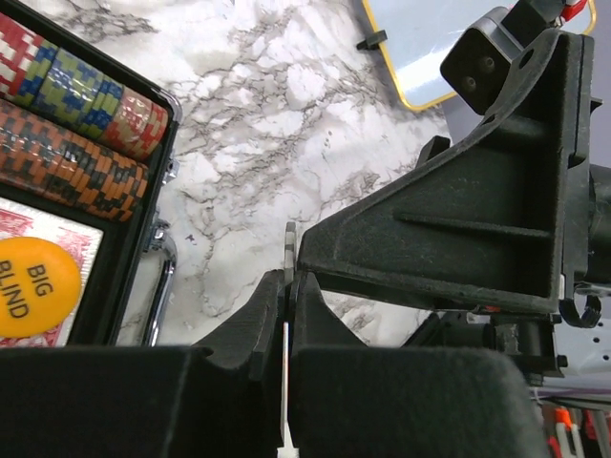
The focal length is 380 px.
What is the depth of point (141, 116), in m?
0.225
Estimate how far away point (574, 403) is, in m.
0.668
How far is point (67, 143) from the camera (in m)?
0.193
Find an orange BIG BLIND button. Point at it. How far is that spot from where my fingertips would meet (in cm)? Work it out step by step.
Where the fingertips would meet: pixel (291, 281), depth ≈ 14.9 cm
Orange BIG BLIND button: pixel (39, 272), depth ≈ 18.4 cm
Ahead = object depth − fingertip depth = 18.4 − 14.9 = 3.5 cm
Right of the fingertips ≈ -12.7 cm
Down from the fingertips ≈ 0.0 cm
Distance = √(ahead² + right² + down²) = √(3.5² + (-12.7)² + 0.0²) = 13.2 cm
